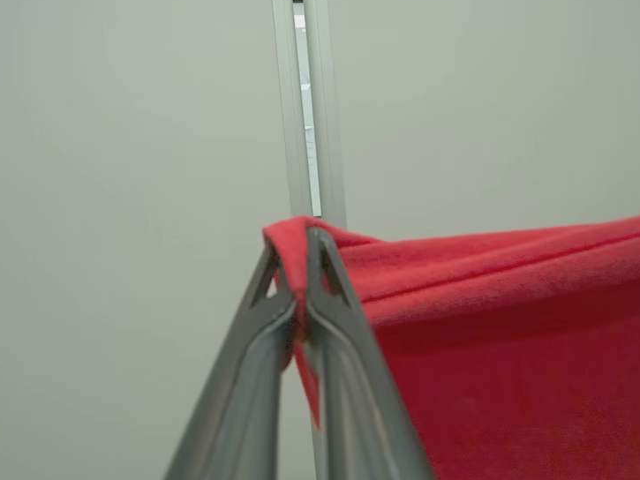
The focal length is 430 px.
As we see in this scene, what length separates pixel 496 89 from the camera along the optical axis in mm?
710

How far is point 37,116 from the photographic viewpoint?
57.3 cm

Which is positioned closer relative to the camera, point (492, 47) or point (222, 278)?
point (222, 278)

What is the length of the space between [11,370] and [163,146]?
37.5 cm

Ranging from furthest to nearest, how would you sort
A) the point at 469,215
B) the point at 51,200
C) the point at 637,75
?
the point at 637,75 → the point at 469,215 → the point at 51,200

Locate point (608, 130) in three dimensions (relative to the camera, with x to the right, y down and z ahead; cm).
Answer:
(48.7, -18.7, 75.1)

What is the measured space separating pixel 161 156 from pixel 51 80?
0.19 meters

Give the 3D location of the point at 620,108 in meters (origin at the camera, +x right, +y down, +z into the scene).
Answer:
(0.512, -0.225, 0.755)

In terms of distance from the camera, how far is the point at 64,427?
568 mm

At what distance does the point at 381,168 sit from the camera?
0.67m

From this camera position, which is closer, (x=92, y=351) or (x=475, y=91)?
(x=92, y=351)

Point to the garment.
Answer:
[603,376]

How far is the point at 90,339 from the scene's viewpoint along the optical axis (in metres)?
0.58

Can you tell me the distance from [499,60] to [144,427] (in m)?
0.78

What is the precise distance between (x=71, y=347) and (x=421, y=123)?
61.6 centimetres

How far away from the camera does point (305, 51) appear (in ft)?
2.15

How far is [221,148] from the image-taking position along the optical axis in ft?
2.06

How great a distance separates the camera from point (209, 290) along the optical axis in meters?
0.62
